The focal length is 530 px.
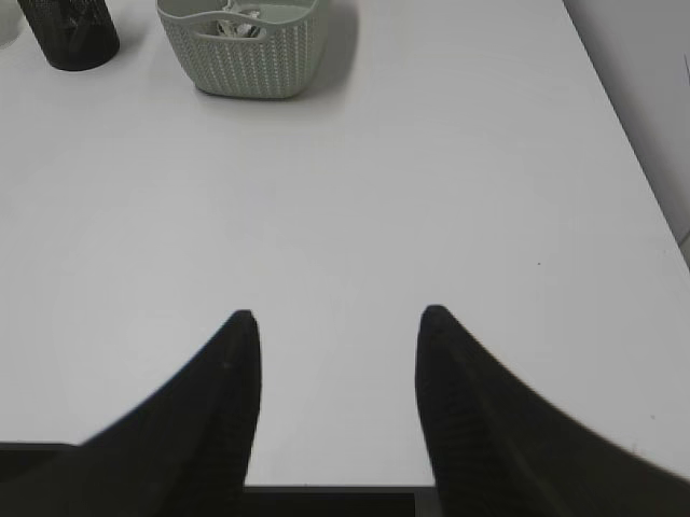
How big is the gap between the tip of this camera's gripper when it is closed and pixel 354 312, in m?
0.257

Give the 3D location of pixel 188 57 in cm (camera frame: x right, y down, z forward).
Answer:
(-14.8, -16.9, 49.5)

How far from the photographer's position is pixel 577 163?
0.467 m

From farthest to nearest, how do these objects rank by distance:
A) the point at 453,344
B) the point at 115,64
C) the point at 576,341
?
1. the point at 115,64
2. the point at 576,341
3. the point at 453,344

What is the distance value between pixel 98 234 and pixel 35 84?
234 millimetres

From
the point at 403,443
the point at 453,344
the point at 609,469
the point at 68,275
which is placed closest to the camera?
the point at 609,469

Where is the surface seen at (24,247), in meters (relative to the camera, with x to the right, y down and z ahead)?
(-0.252, 0.006, 0.416)

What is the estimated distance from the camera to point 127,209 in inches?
17.27

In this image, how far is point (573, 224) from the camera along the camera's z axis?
42.4 cm

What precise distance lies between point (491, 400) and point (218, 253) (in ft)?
1.149

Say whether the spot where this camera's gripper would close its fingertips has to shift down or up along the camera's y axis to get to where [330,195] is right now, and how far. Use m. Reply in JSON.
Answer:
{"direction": "up", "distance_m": 0.062}

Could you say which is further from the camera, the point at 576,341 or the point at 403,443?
the point at 576,341

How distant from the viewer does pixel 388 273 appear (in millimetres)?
397

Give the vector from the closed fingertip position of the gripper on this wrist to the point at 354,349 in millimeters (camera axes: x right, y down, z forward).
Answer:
(6, 50, 238)

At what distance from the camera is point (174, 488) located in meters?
0.061

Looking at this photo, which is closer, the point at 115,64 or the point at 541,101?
the point at 541,101

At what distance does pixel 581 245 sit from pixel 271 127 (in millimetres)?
290

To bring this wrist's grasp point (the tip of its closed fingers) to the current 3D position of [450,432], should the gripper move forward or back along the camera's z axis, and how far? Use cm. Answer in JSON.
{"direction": "back", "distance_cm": 2.6}

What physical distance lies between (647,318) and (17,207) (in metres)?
0.494

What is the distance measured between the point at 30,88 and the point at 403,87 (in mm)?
380

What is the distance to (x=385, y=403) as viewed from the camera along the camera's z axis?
0.337 m

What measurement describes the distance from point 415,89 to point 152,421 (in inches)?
19.65

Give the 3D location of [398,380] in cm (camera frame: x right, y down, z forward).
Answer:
(3.3, 9.3, 34.6)

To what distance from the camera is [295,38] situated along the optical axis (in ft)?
1.544

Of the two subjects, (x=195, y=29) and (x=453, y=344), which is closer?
(x=453, y=344)

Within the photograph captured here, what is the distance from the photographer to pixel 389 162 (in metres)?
0.470

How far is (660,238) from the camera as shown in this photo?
416 mm
